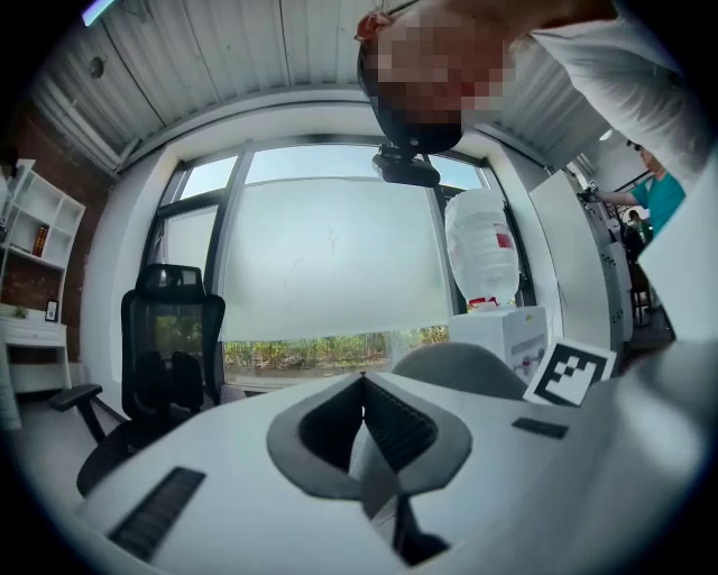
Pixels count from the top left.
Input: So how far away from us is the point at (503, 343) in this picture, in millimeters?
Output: About 387 mm
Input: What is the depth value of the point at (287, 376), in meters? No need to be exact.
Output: About 0.99 m
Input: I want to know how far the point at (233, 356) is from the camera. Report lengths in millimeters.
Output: About 970 mm
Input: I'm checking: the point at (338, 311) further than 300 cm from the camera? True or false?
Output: False
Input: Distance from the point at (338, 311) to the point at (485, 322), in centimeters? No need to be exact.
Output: About 79 cm
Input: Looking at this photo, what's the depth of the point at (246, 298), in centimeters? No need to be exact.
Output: About 101 cm
